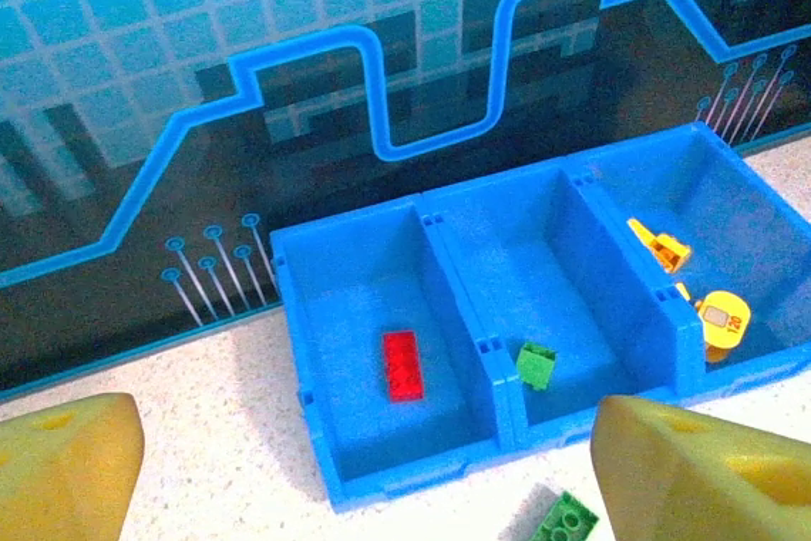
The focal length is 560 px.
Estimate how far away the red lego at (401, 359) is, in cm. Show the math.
Actual span ≈ 6.6 cm
Opposite edges: (397, 332), (408, 400)
Span in the image = √((408 − 397)² + (400 − 332)²) = 69 px
Depth = focal length × actual span / span in the image = 560 × 6.6 / 69 = 53.6 cm
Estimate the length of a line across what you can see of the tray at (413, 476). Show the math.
Actual span ≈ 24.4 cm
Opposite edges: (518, 170), (586, 430)
Span in the image = √((586 − 518)² + (430 − 170)²) = 269 px
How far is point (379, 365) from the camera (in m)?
0.552
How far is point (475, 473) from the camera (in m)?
0.479
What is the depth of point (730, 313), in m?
0.512
